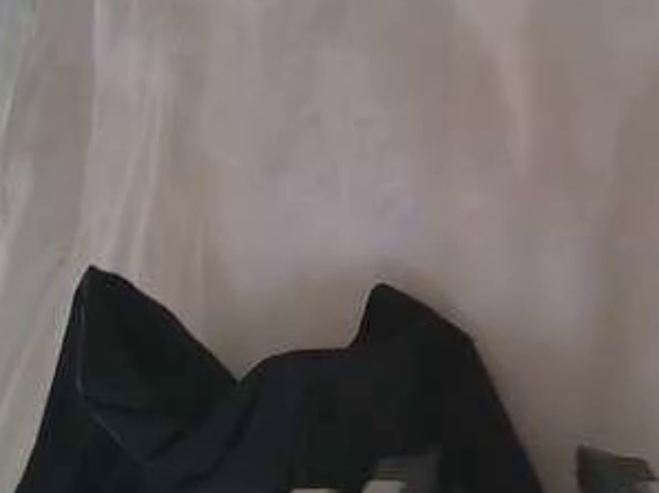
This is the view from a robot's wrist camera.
How far does the camera sit from point (657, 27), in inches?
Answer: 8.7 in, roughly.
Now determine: point (34, 211) or point (250, 372), which is farther from the camera?
Answer: Point (34, 211) lies farther out.
Tell me which of point (465, 299) and point (644, 250) is more distant from the lens.
Answer: I'd go with point (465, 299).
Report the depth value at point (288, 175). Give it in inches.
Answer: Somewhere near 13.8 in.
Are the camera and point (228, 337) separated by more than 30 in?
Answer: Nope
Measure point (250, 372) to point (228, 337), straight line. Give it in inches.
Answer: Roughly 2.0 in.
